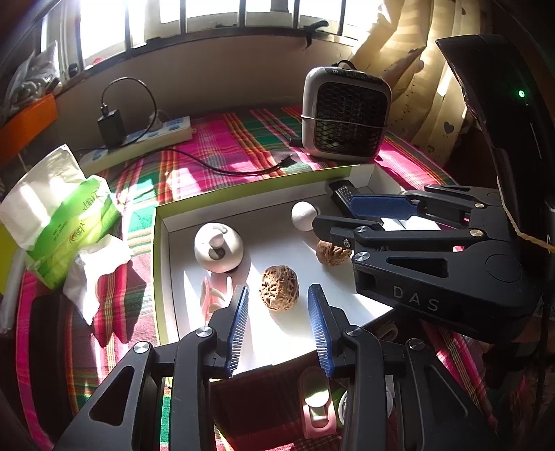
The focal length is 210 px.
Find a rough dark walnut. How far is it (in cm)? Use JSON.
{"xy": [280, 284], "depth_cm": 13.3}
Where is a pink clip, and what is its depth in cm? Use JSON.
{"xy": [315, 397], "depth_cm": 9.5}
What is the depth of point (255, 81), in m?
0.43
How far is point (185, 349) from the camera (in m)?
0.07
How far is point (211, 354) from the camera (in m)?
0.07
